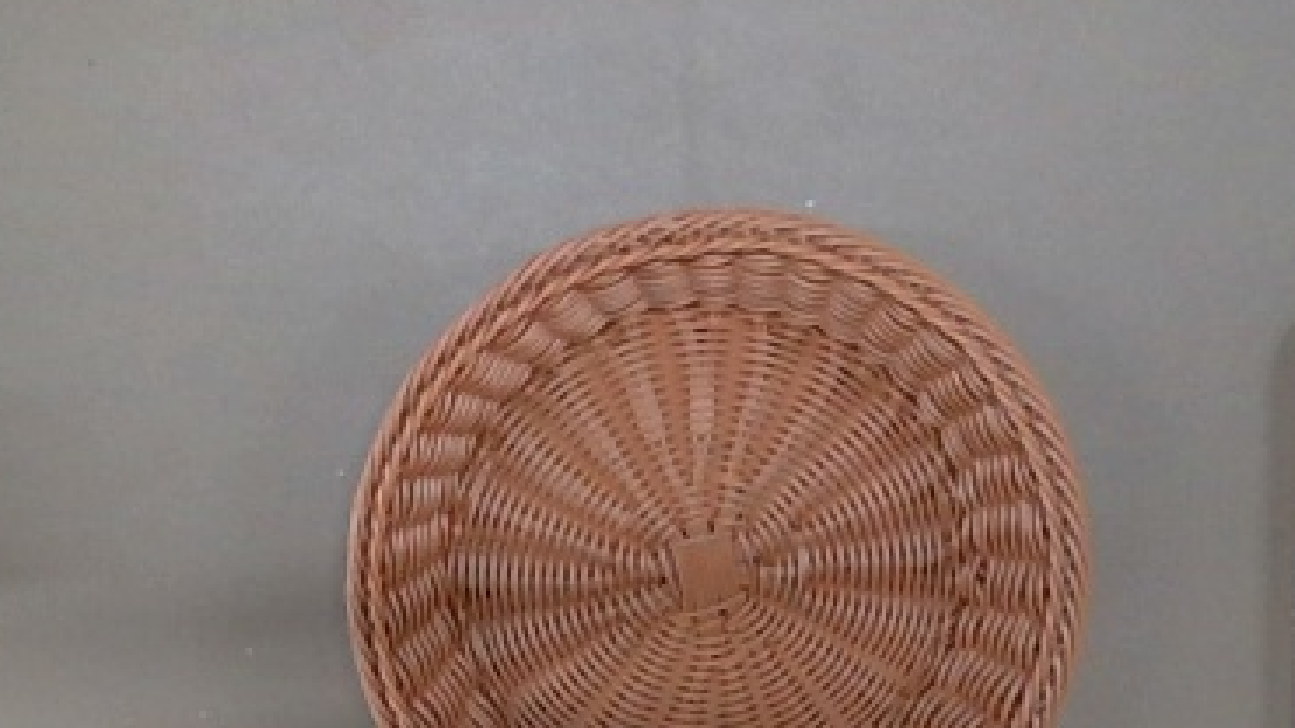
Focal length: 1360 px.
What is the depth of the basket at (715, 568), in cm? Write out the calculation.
Actual span ≈ 29.0 cm
Opposite edges: (351, 572), (1086, 572)
Span in the image = 1086 - 351 = 735 px
Depth = focal length · actual span / span in the image = 1360 · 29.0 / 735 = 53.7 cm
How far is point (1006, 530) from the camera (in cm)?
55.4
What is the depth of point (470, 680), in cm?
58.1
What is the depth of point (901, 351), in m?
0.547
